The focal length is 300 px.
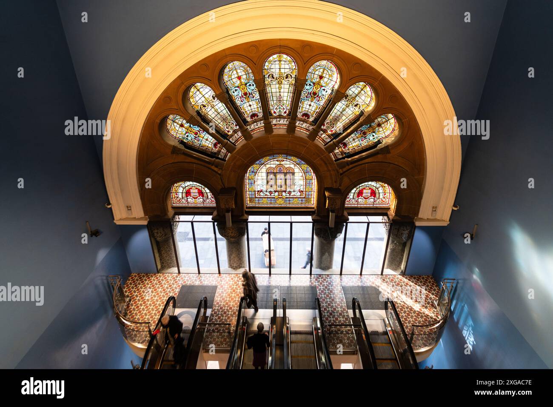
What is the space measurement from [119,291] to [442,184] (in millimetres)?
11554

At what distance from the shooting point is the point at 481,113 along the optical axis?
8406mm

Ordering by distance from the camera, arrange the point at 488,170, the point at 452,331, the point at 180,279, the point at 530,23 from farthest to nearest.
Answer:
the point at 180,279
the point at 452,331
the point at 488,170
the point at 530,23

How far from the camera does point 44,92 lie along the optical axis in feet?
23.5

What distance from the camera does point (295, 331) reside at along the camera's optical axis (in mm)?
9492

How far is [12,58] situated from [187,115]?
401cm

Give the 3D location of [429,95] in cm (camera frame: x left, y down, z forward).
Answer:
(-439, -309, 849)

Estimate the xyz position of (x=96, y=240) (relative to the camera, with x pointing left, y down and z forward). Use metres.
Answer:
(5.64, 1.16, 9.28)

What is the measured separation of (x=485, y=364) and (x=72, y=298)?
11.4 metres

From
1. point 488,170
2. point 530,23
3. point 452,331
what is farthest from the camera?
point 452,331

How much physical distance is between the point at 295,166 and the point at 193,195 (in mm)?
3789

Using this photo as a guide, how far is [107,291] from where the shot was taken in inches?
389

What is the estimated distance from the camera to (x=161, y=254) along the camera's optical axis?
11539 mm

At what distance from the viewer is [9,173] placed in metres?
6.27

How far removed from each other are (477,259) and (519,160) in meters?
3.20

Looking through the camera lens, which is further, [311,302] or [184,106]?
[311,302]

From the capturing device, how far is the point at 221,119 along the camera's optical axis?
9.41 m

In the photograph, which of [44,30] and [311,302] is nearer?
[44,30]

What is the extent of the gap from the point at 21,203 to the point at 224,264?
709 cm

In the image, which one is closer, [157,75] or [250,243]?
[157,75]

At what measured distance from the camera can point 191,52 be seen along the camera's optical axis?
26.7 ft

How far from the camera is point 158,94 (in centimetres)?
867

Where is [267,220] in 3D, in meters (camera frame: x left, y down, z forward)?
(0.32, 0.63, 10.91)
